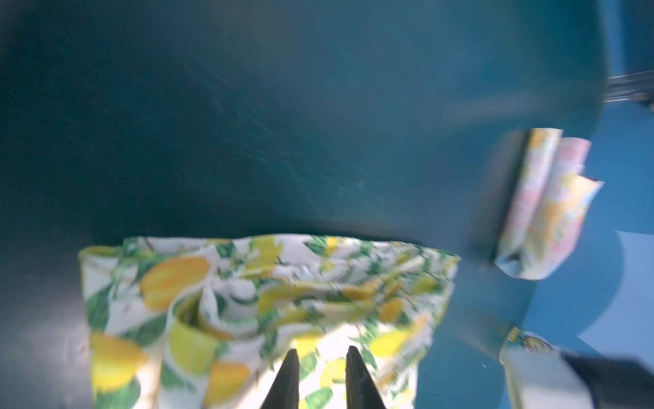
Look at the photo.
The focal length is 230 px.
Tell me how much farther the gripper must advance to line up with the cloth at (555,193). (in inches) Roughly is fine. 7
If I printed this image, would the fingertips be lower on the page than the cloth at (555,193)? yes
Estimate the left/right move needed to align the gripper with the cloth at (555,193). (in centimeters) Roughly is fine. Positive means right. 28
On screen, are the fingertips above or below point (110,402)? above
